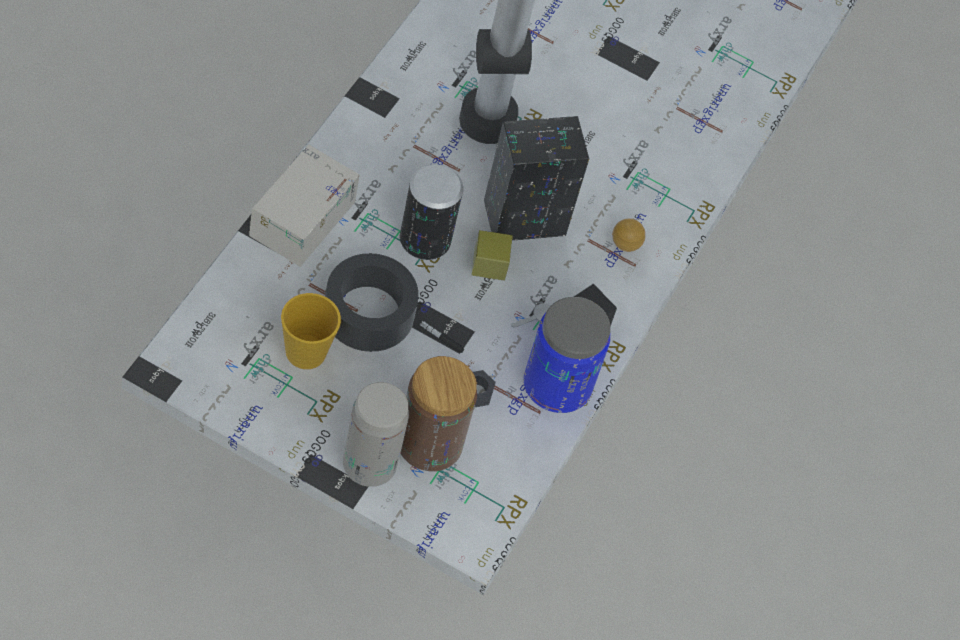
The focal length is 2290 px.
Tell me how much more distant point (772, 418) is than the ball at (628, 235). Tell me briefly.
Answer:
Estimated 0.74 m.
Tell me how far into the scene the jar at (375, 434) sits, measured from the camera. Answer in a sentence.
Answer:
I'd estimate 2.59 m.
Work out how far the box at (536, 177) is from the camera's viewpoint. Answer in a sentence.
Answer:
The camera is 2.80 m from the box at (536, 177).
How far does point (92, 605) lie from the point of view of this shot? Tell me briefly.
Answer:
About 3.30 m from the camera.
camera distance: point (309, 317) less than point (752, 606)? (yes/no)
Answer:
yes
